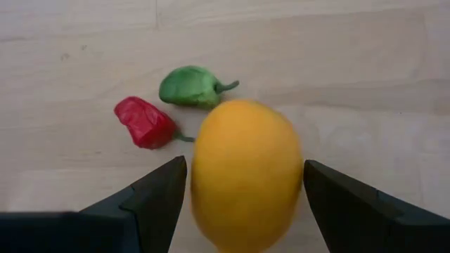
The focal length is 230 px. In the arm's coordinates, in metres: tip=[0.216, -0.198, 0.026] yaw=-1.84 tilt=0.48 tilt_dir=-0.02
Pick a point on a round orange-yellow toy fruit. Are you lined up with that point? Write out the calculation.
Round orange-yellow toy fruit: at (246, 172)
Where the gripper would land: (247, 166)
Gap right in the image ≈ 0.000 m
Gap up in the image ≈ -0.001 m
Image right, in the arm's axes = (cos(yaw), sin(yaw)) = (cos(-1.84), sin(-1.84)) = (-0.266, -0.964)
Image up, in the arm's axes = (-sin(yaw), cos(yaw)) = (0.964, -0.266)
Move = gap right × image right + gap up × image up = 0.000 × (-0.266, -0.964) + (-0.001) × (0.964, -0.266) = (-0.001, 0.000) m
Target = tip + move = (0.216, -0.198) + (-0.001, 0.000) = (0.215, -0.198) m
Length of the move = √((-0.001)² + 0.000²) = 0.001 m
Lined up (within 0.02 m)? 0.001 < 0.02, so yes
